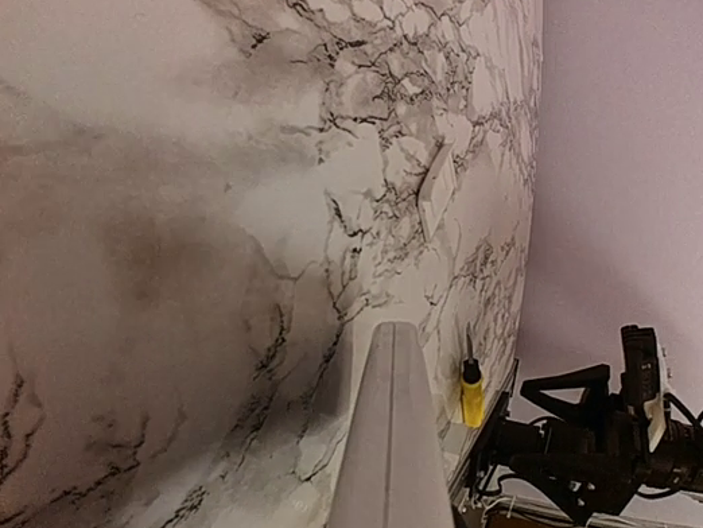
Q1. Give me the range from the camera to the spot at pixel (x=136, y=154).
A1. 8.1 cm

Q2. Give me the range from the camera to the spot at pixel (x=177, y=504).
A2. 9.7 cm

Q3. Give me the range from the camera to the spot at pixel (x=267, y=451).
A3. 13.0 cm

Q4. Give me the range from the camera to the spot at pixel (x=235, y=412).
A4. 11.5 cm

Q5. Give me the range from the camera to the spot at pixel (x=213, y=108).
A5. 9.6 cm

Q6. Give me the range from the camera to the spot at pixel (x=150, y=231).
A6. 8.6 cm

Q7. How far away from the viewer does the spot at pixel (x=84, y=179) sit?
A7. 7.1 cm

